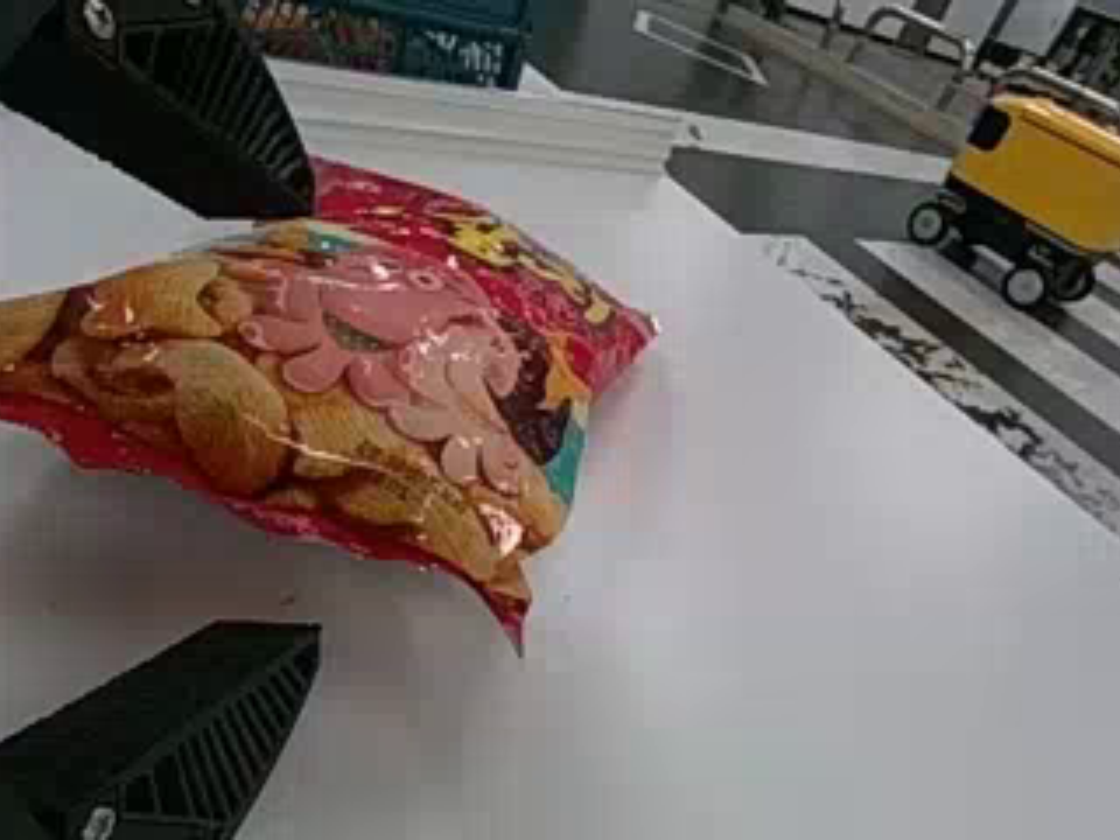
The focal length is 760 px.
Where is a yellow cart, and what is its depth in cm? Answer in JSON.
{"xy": [1055, 187], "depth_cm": 311.2}
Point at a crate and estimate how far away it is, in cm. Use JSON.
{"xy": [369, 36], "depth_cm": 49.5}
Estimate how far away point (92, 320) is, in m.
0.169
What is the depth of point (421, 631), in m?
0.217
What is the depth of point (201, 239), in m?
0.334
